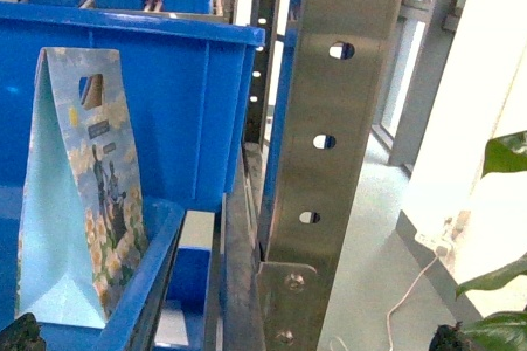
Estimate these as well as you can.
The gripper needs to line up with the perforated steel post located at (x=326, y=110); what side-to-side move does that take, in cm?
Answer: Looks like 6.0 cm right.
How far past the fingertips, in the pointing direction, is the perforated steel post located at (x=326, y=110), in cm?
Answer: 17.9 cm from the fingertips.
